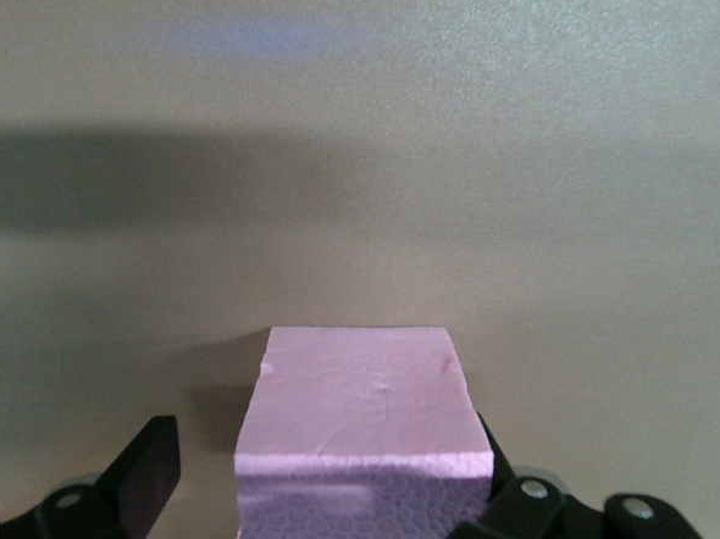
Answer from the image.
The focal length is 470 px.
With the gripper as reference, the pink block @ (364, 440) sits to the right.
